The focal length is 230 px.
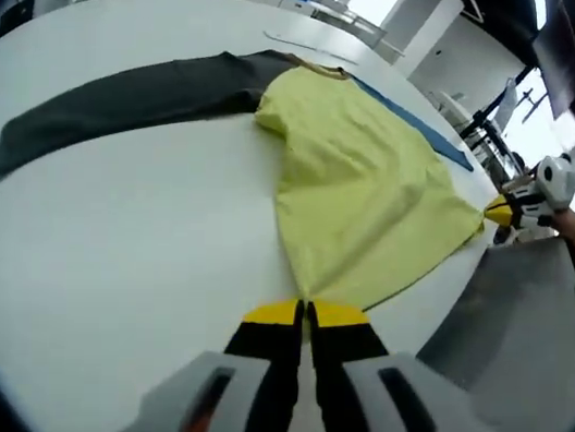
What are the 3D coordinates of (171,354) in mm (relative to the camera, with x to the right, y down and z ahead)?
(-63, 75, 96)

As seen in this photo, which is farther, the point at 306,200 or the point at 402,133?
the point at 402,133

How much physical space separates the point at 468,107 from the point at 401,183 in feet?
16.532

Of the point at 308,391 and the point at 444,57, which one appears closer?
the point at 308,391

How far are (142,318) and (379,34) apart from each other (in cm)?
310.9

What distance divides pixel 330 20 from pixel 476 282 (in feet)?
11.188

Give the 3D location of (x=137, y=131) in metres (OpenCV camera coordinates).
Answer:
(-0.128, -0.068, 0.154)

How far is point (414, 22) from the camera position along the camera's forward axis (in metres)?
2.588

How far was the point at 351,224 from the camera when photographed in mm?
176

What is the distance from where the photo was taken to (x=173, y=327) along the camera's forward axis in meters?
0.104

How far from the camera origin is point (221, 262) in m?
0.135

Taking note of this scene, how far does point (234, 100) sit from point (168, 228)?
145 mm

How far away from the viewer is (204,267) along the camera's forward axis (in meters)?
0.129

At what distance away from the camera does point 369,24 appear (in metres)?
1.928

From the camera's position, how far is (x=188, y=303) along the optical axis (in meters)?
0.114

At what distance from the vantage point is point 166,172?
5.85 inches

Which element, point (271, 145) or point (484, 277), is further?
point (484, 277)

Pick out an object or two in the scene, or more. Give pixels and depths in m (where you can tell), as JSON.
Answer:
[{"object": "white table", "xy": [108, 253]}, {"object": "yellow garment", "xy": [358, 177], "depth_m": 0.211}]
